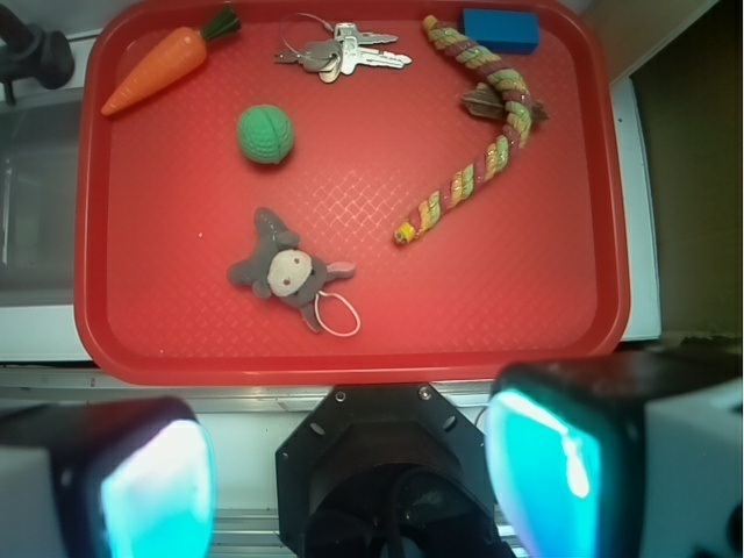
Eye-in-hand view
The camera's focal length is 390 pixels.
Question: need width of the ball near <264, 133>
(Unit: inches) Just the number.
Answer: 1.5

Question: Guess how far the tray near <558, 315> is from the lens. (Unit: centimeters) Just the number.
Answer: 27.4

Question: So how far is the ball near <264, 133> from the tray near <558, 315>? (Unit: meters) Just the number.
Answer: 0.242

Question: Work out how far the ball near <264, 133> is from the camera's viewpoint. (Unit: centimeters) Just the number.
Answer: 25.1

